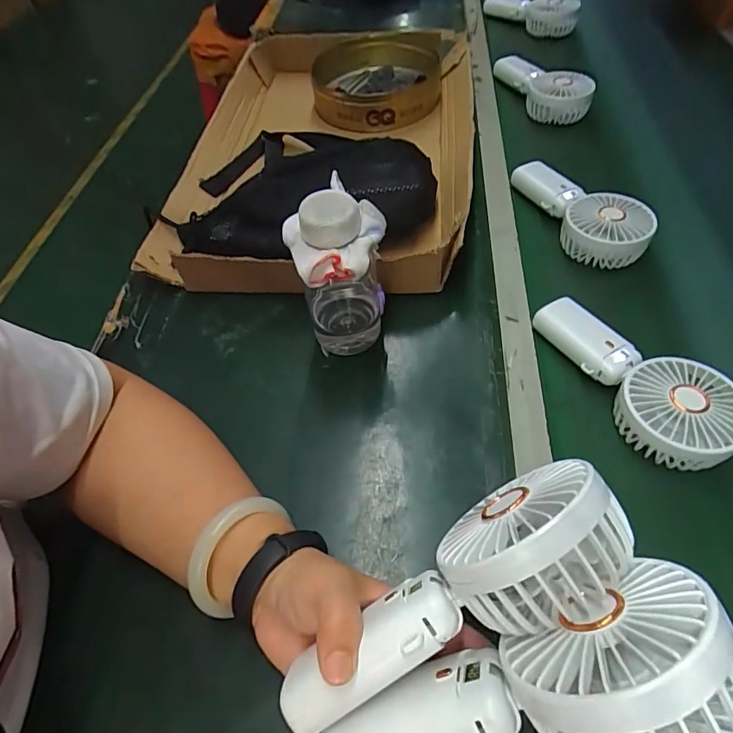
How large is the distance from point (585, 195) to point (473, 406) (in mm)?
296

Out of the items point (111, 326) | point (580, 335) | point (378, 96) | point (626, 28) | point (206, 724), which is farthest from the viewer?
point (626, 28)

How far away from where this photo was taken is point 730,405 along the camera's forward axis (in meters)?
0.339

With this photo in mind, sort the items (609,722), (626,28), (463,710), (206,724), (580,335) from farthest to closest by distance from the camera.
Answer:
(626,28) > (580,335) > (206,724) > (463,710) > (609,722)

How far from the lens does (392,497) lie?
13.71 inches

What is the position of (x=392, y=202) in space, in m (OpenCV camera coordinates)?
(0.028, -0.178, 0.488)

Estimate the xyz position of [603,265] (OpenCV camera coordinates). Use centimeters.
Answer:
(25.0, -10.6, 47.2)

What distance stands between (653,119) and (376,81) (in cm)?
56.9

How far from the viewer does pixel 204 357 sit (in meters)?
0.434

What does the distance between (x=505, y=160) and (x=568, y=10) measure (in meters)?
0.334

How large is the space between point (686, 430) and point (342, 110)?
0.552m

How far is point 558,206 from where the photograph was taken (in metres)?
0.512

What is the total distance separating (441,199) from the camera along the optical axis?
1.786 feet

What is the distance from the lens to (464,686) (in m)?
0.198

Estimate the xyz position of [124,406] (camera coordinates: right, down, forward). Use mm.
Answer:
(-175, 29, 323)

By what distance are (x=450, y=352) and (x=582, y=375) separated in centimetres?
11.9

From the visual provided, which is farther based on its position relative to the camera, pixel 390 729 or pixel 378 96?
pixel 378 96

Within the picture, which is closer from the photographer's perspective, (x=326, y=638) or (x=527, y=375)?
(x=326, y=638)

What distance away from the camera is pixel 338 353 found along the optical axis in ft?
1.389

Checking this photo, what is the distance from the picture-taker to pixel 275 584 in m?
0.263

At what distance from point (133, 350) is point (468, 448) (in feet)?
1.102

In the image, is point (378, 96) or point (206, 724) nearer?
point (206, 724)

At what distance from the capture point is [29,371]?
0.263 meters
